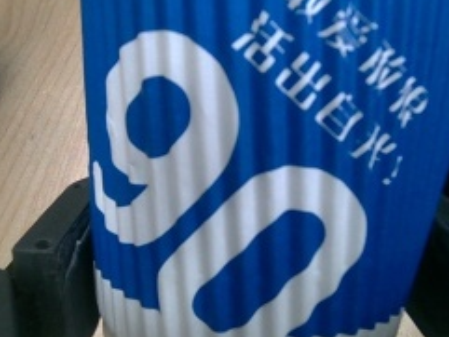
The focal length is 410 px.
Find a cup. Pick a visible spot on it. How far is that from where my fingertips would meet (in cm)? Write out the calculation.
Where the fingertips would meet: at (236, 203), depth: about 11.4 cm
Cup: at (282, 66), depth: about 4.7 cm
Forward = object depth - fingertip depth = 4.7 - 11.4 = -6.7 cm
Right of the fingertips: about 0.0 cm
Down from the fingertips: about -2.0 cm
Distance = sqrt(forward^2 + right^2 + down^2) = sqrt((-6.7)^2 + 0.0^2 + (-2.0)^2) = 7.0 cm
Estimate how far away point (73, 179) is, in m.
0.177
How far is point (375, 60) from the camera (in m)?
0.047
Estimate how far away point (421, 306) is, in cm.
8.0
